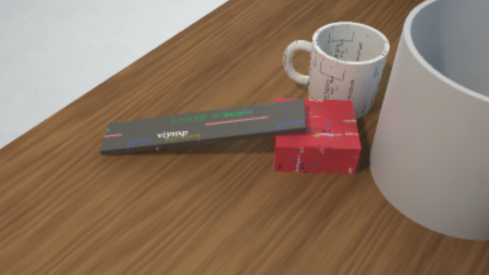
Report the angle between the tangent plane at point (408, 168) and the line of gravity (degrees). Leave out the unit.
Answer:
1
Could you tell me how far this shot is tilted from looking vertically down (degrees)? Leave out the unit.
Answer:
47
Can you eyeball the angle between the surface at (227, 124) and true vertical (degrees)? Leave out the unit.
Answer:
79
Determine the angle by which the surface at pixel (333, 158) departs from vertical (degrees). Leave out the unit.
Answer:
0
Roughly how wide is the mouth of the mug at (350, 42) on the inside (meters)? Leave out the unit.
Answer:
0.069
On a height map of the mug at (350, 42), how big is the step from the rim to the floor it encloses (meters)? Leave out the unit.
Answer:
0.071
